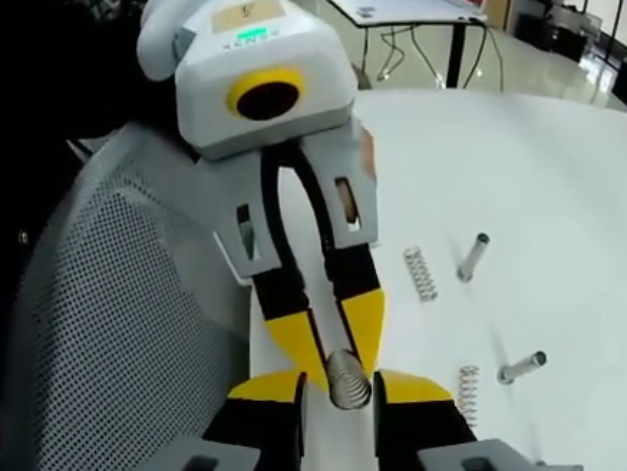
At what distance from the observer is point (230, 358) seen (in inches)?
10.44

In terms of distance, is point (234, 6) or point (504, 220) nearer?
point (234, 6)

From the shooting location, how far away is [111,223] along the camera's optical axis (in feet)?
0.637

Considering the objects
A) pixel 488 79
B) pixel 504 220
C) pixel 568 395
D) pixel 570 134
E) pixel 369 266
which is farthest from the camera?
pixel 488 79

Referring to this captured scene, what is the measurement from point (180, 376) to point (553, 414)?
1.046 feet

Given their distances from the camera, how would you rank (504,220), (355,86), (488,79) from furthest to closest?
(488,79), (504,220), (355,86)

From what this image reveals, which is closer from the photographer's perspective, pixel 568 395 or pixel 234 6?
pixel 234 6

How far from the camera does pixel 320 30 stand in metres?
0.081

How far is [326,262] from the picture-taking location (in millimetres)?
149

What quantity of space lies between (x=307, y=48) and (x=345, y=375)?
13.1cm

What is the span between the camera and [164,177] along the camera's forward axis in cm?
24.8

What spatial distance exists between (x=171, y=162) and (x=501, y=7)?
530.0 centimetres

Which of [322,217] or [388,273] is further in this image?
[388,273]

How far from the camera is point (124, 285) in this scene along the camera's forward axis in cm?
19.4

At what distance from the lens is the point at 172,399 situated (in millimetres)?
193

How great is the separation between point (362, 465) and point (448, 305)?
0.520 ft

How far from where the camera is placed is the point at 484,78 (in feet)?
7.281

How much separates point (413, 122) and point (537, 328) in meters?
0.345

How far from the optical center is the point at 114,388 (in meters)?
0.154

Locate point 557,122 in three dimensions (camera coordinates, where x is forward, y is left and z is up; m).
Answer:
(0.426, -0.476, 0.227)

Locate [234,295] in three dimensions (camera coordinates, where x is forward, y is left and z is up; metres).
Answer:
(0.300, 0.081, -0.060)

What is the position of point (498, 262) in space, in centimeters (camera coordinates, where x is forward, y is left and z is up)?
(27.1, -19.0, -2.7)

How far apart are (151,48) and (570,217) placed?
0.446m
